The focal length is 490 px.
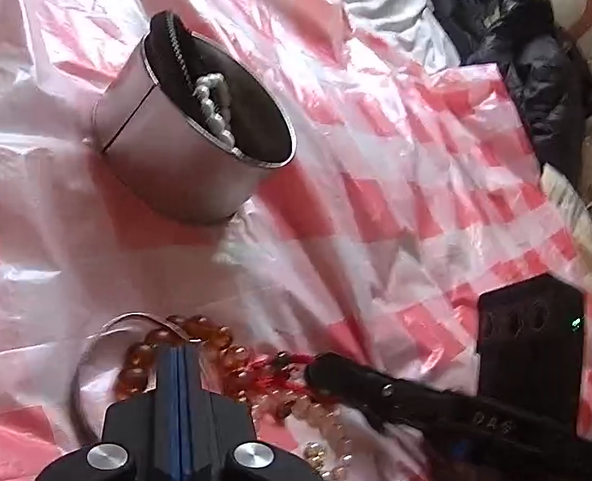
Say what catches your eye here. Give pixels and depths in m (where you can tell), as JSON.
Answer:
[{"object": "pearl string", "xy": [215, 106]}, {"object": "round metal tin", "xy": [171, 162], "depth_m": 0.214}, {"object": "black bracelet", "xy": [171, 46]}]

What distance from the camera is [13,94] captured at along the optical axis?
185 millimetres

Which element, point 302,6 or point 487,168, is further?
point 487,168

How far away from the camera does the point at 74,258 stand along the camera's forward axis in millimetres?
177

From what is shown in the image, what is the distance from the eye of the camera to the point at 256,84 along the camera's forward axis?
282 millimetres

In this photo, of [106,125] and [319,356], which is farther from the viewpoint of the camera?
[319,356]

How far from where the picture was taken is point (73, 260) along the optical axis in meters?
0.177

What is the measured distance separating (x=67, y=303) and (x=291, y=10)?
45.0 cm

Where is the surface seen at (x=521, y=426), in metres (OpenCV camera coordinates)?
(0.111, 0.085, 0.204)

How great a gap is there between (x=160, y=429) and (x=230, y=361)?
128 mm

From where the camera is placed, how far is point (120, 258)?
194mm

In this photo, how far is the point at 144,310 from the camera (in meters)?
0.191

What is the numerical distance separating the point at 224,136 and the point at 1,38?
0.400 feet

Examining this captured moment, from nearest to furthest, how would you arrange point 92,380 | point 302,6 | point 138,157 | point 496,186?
1. point 92,380
2. point 138,157
3. point 302,6
4. point 496,186

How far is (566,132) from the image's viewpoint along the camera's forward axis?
96.9 cm

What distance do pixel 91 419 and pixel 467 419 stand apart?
16.6 cm

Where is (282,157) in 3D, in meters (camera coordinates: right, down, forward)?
(-0.006, -0.044, 0.260)

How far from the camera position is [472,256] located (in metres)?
0.508
